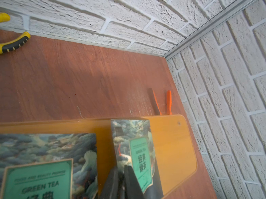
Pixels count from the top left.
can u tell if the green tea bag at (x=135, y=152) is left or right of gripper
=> right
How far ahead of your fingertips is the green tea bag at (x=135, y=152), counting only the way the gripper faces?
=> 14 millimetres
